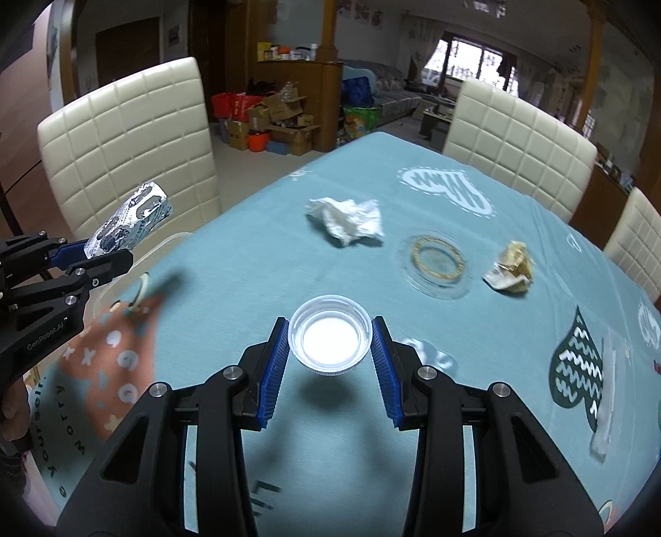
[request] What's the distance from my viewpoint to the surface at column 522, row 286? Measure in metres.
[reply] 0.217 metres
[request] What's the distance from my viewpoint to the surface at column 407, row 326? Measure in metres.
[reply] 0.196 metres
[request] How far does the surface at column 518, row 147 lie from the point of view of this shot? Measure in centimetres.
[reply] 44.3 centimetres
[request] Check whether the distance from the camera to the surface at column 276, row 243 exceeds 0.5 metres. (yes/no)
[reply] no
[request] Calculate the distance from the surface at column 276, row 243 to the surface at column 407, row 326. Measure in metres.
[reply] 0.147 metres
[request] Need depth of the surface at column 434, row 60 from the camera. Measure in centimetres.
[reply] 383.1 centimetres
